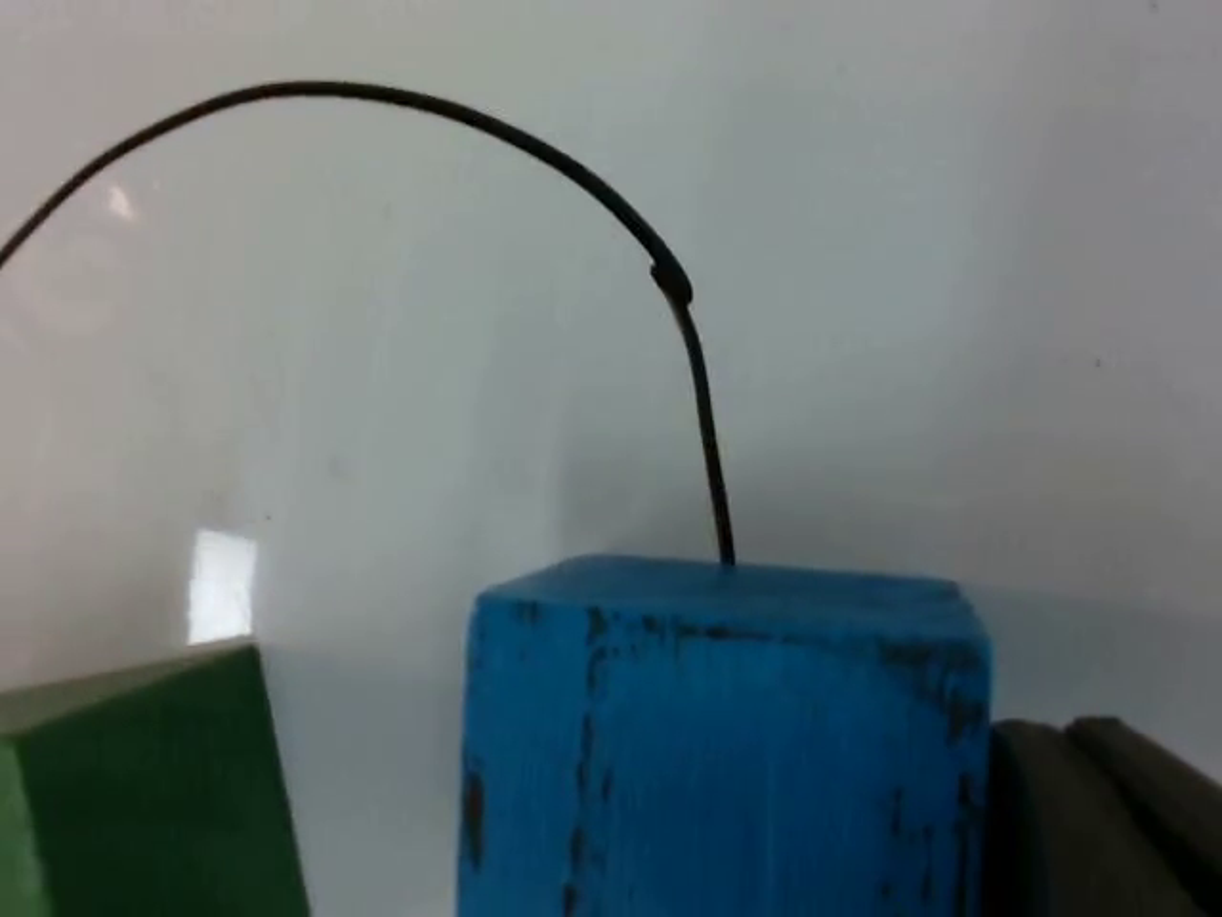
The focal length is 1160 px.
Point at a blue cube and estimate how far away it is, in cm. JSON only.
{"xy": [707, 740], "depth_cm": 10.6}
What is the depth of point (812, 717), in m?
0.104
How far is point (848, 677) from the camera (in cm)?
10.3
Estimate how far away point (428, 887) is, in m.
0.178
